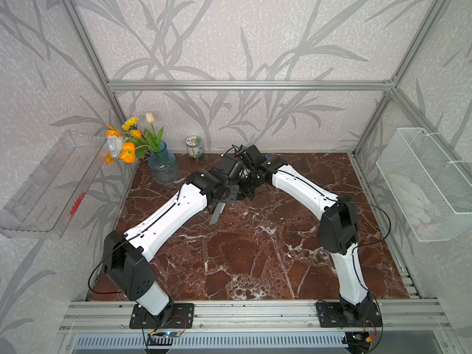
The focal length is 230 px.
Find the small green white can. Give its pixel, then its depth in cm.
(195, 149), 116.9 cm
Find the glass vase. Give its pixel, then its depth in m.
(162, 164), 1.021 m
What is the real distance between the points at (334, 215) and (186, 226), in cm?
62.3
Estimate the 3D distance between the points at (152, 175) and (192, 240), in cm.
37.0
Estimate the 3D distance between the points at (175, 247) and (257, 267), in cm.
33.3
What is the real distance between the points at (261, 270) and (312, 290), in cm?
18.7
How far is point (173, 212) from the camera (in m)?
0.492
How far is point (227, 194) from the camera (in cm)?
64.8
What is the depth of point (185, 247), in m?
0.905
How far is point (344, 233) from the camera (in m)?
0.565
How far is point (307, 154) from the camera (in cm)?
122.3
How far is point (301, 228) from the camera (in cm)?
95.8
